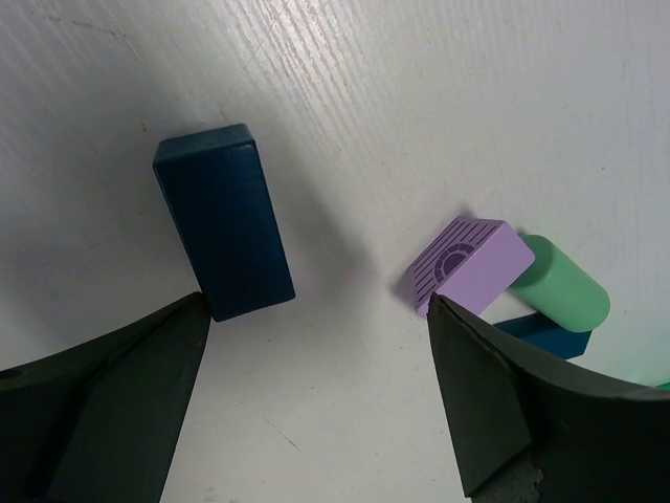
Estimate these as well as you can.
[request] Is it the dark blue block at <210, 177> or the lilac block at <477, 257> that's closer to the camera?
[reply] the dark blue block
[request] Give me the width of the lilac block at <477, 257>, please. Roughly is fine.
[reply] approximately 5 cm
